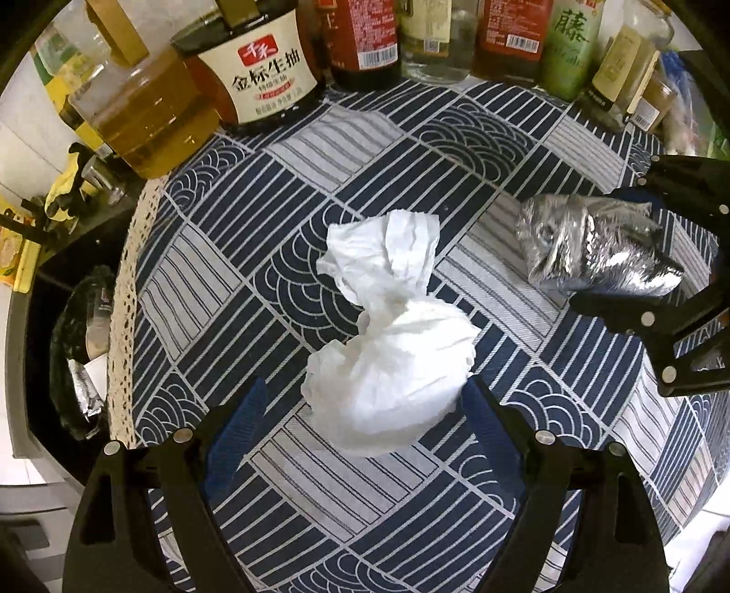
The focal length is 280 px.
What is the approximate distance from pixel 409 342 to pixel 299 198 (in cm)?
12.2

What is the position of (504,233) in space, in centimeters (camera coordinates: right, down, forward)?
(8.0, -4.1, 14.5)

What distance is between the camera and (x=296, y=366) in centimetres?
14.1

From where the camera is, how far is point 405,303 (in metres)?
0.104

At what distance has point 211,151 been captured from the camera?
191mm

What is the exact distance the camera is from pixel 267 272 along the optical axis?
0.156 m

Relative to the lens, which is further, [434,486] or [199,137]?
[199,137]

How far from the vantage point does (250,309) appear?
0.151 metres

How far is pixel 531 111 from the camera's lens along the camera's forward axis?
0.169 m

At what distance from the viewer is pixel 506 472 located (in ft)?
0.219

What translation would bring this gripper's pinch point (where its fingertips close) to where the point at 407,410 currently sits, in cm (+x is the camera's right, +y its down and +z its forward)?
(1.4, 0.2, -3.8)

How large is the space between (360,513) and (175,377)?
13.8cm

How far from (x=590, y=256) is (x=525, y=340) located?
56 mm

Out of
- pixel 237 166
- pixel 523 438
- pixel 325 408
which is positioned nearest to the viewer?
pixel 523 438

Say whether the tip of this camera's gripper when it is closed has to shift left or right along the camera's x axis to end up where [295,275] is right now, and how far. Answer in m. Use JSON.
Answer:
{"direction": "left", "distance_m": 0.039}

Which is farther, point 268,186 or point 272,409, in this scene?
point 268,186

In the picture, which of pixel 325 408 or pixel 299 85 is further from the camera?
pixel 299 85

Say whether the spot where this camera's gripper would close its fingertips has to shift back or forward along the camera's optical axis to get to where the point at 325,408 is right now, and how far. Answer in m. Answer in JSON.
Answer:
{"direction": "back", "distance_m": 0.037}

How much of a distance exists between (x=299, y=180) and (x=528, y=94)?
227mm

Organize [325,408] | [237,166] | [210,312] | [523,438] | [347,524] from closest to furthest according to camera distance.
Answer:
[523,438] < [325,408] < [347,524] < [210,312] < [237,166]

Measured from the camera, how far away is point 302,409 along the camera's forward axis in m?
0.135

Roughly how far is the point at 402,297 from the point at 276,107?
0.178 meters

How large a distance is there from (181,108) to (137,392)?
22.9cm

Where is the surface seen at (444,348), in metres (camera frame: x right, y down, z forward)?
(0.028, 0.015, 0.096)

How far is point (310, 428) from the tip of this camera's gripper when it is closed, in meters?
0.040

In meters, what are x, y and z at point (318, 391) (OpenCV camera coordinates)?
(-0.017, 0.031, 0.098)

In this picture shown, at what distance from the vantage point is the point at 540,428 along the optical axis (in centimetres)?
11.8
